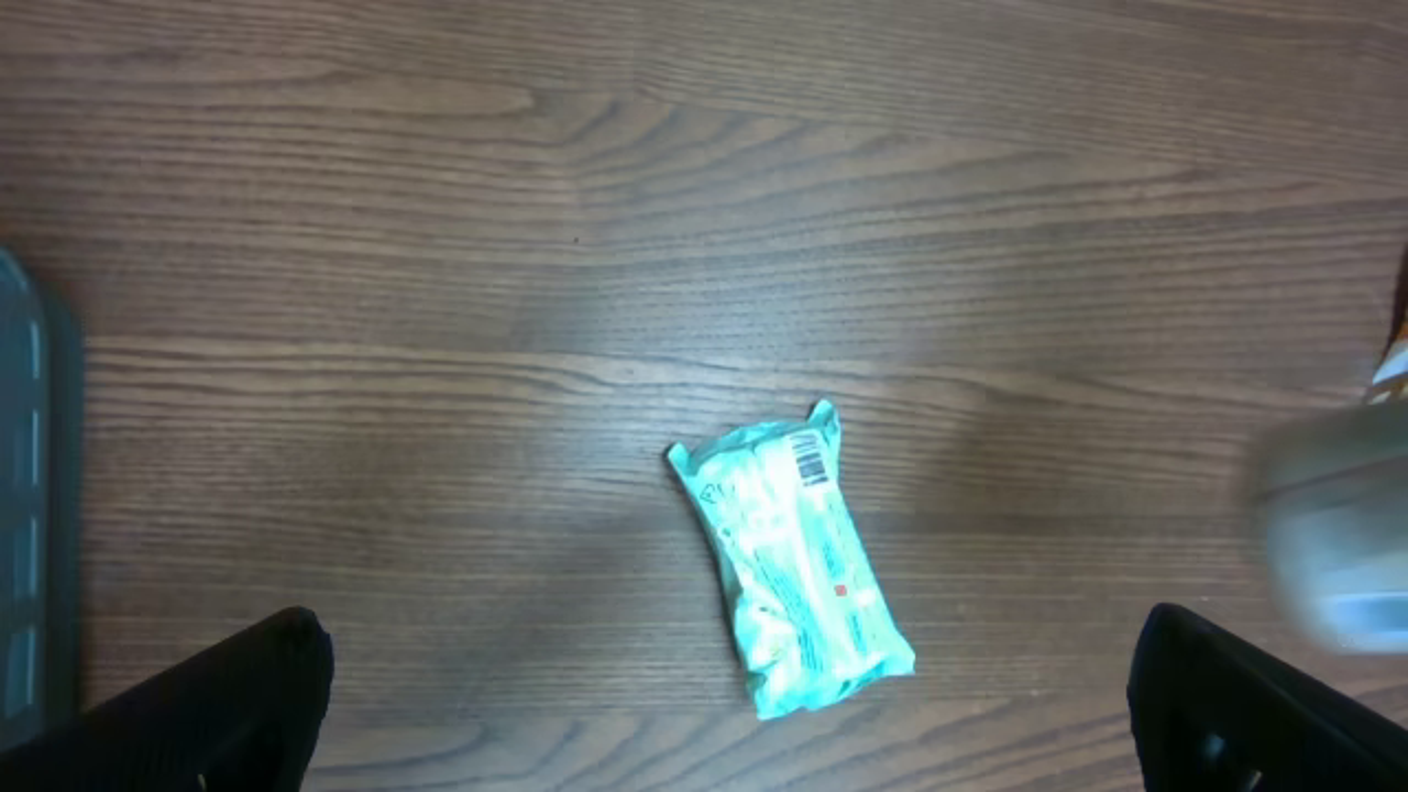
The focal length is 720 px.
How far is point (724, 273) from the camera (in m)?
0.340
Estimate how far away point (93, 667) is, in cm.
28.2
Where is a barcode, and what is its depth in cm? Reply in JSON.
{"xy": [804, 441], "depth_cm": 31.9}
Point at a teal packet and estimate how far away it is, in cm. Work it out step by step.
Position in the image: (823, 645)
Opposite edges: (749, 428), (837, 700)
Apparent span = √((837 − 749)² + (700 − 428)²) = 286 px
True span ≈ 12.4 cm
Distance = focal length × true span / apparent span = 720 × 12.4 / 286 = 31.2 cm
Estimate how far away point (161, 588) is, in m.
0.288
